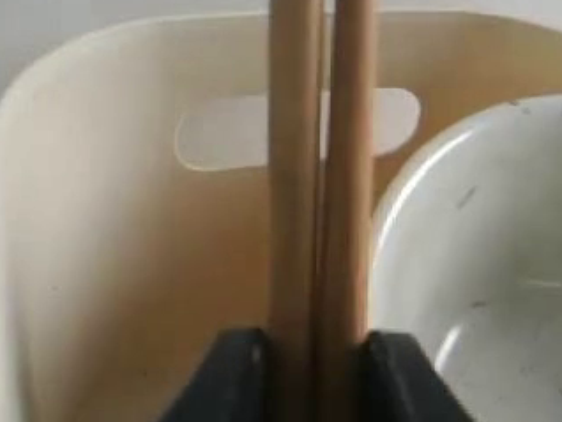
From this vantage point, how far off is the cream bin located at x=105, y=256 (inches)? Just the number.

9.9

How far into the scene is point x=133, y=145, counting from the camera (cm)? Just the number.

23.6

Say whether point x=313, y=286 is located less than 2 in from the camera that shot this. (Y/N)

N

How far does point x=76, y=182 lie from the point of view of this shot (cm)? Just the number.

21.5

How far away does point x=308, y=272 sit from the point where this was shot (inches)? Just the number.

4.2

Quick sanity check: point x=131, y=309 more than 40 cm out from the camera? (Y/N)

N

